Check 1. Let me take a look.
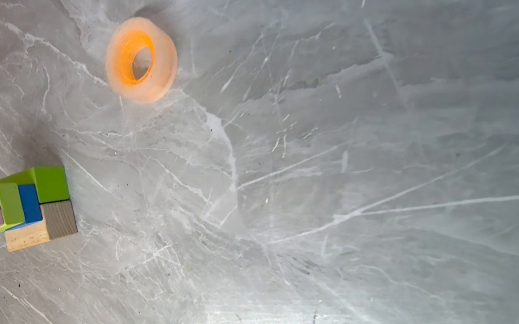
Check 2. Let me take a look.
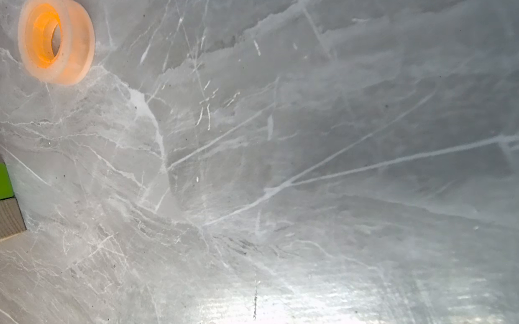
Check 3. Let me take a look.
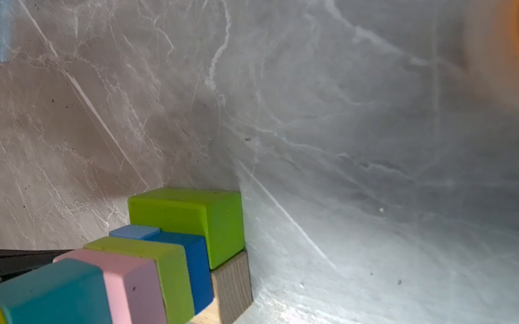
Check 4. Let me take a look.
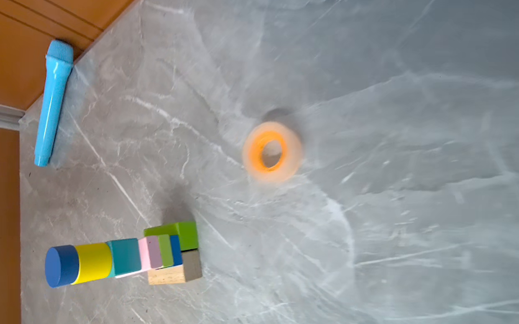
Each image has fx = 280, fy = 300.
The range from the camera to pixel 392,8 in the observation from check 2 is 133 millimeters.
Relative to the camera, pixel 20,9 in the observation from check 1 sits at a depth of 241 millimeters.
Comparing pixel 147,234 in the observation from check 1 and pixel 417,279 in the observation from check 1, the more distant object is pixel 147,234 in the observation from check 1.
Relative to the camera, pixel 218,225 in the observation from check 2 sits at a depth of 160 millimeters.
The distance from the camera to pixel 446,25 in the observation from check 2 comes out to 130 millimeters.
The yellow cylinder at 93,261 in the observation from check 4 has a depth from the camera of 212 millimeters.
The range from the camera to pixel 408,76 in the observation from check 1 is 169 millimeters.
